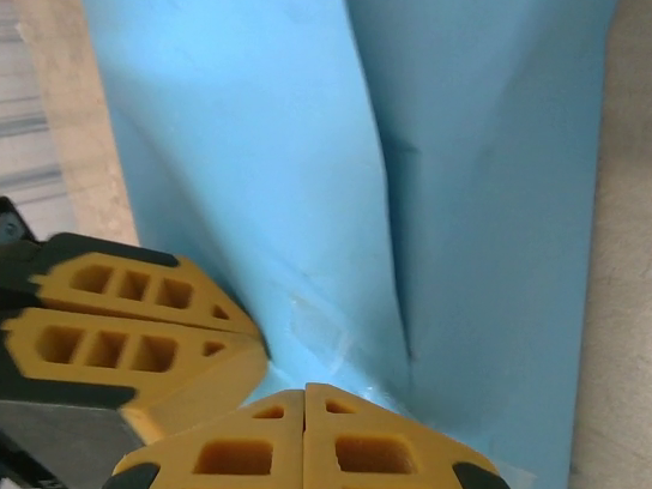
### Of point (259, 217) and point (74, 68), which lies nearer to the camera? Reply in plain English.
Between point (259, 217) and point (74, 68), the one more in the foreground is point (259, 217).

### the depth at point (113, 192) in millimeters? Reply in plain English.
In this image, the depth of point (113, 192) is roughly 460 mm.

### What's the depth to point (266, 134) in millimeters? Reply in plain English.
The estimated depth of point (266, 134) from the camera is 93 mm.

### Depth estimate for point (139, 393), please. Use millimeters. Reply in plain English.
The camera sees point (139, 393) at a depth of 109 mm.

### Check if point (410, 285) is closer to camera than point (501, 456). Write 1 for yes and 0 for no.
1

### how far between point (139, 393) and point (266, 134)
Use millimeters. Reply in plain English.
The distance from point (139, 393) to point (266, 134) is 67 mm.

